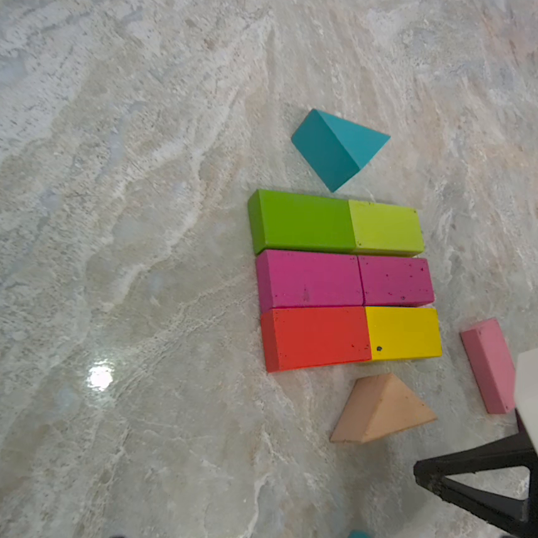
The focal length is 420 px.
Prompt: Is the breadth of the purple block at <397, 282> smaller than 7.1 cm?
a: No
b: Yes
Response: b

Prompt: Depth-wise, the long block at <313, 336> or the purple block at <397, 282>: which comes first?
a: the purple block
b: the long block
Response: b

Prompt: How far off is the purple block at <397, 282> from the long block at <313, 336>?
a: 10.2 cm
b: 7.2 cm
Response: b

